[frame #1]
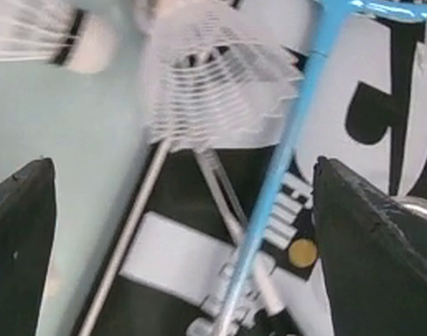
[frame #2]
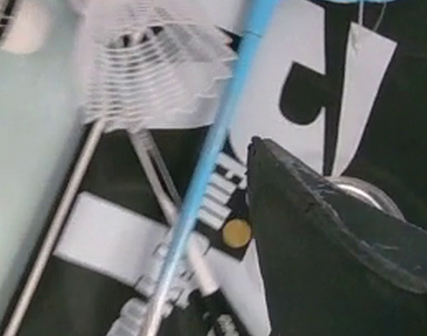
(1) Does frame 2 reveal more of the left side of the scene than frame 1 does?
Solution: no
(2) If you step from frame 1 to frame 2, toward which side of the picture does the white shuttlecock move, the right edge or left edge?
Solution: left edge
